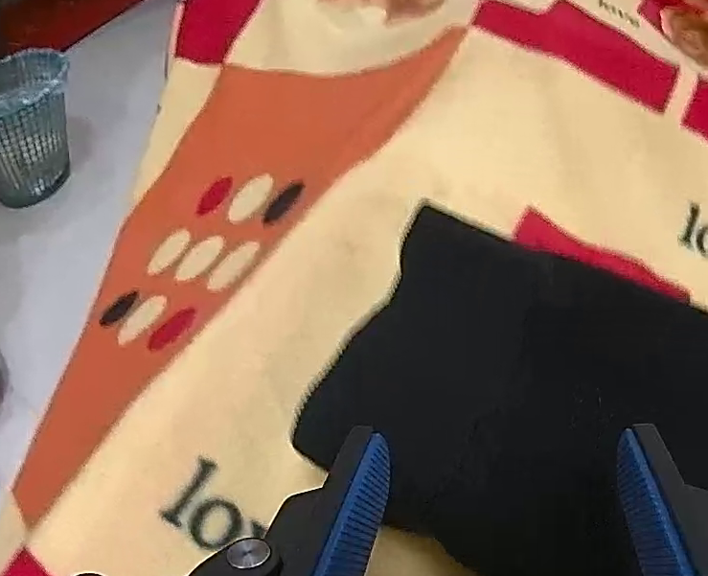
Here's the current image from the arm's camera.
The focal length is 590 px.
Input: At what distance from the camera does the surface at 583,51 appear? Use metres.
Output: 0.297 m
Input: Next, the distance between the surface at 141,325 and the surface at 101,543. Use metres.
Output: 0.173 m
Input: Tell me how far into the scene the surface at 141,325 sits, measured from the camera. Use metres.
Output: 0.317 m
Input: Guess how far the surface at 310,478 is from the lens. Use metres.
Output: 0.175 m
